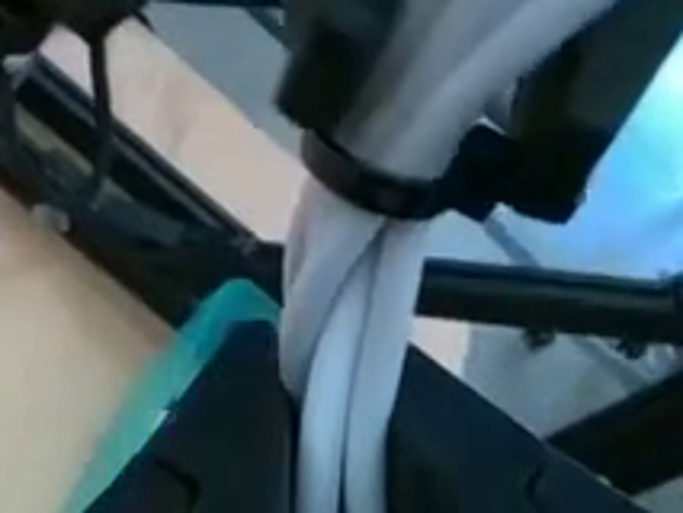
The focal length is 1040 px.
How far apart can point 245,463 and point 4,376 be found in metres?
0.389

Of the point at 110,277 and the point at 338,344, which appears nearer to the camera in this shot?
the point at 338,344

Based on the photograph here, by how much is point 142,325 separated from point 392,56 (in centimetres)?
43.8

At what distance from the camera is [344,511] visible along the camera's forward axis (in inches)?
3.31

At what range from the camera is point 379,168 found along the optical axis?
84 mm

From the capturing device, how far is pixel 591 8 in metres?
0.081

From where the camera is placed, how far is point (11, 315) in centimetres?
45.3

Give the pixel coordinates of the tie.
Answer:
[379, 184]

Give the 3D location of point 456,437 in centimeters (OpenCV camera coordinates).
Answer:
(0.8, 1.3, 8.1)

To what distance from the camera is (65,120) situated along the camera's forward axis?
0.508 m

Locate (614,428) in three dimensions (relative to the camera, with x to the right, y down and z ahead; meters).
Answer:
(0.130, 0.082, 0.532)

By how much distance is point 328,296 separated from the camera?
8.7 centimetres

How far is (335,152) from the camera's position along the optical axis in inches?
3.32

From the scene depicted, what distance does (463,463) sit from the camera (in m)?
0.077

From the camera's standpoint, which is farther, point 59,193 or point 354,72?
point 59,193

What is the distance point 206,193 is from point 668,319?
0.802ft
